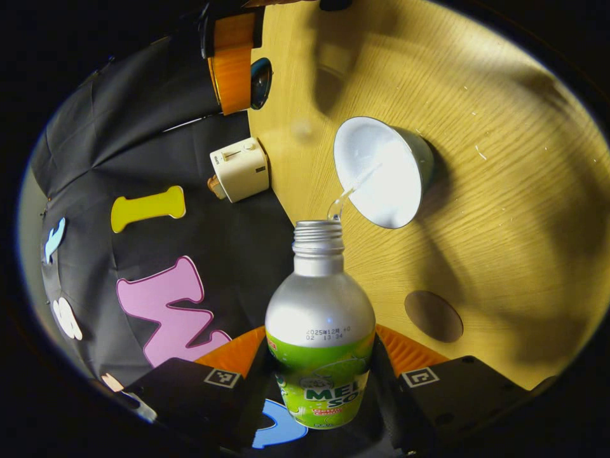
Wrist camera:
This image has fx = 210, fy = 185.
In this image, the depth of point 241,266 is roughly 52.8 centimetres.
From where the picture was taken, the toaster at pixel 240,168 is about 53.8 centimetres away.
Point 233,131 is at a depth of 60.3 centimetres.
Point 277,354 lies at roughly 8.8 centimetres from the camera.
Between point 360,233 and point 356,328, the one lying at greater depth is point 360,233.
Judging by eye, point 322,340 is 7.8 centimetres from the camera.
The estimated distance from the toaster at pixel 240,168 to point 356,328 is 55.9 centimetres.
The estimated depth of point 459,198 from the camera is 12.1 centimetres.
